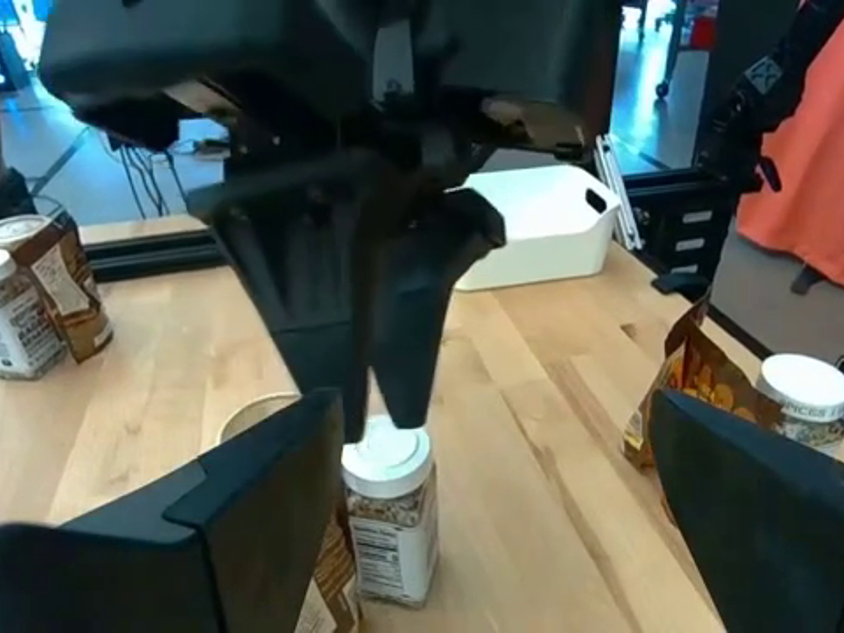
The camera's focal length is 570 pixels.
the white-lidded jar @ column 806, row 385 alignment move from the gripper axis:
right by 18.2 cm, down by 8.0 cm
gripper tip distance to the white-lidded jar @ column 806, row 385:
26.7 cm
